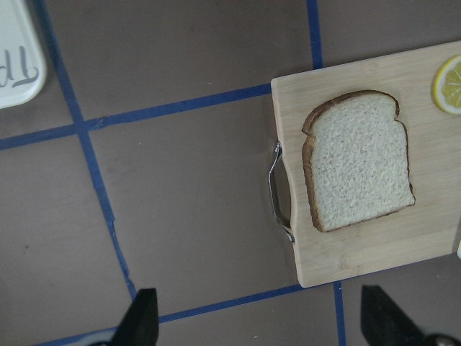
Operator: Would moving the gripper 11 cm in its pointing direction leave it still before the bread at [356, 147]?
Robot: Yes.
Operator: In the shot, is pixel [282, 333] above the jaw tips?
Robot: No.
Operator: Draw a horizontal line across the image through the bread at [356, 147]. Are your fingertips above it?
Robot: No.
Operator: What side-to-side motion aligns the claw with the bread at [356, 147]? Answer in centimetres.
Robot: Right: 11.1 cm.
